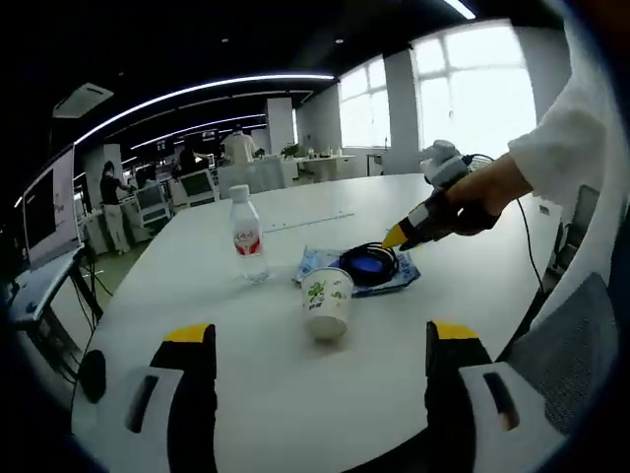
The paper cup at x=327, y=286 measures 6 cm across.
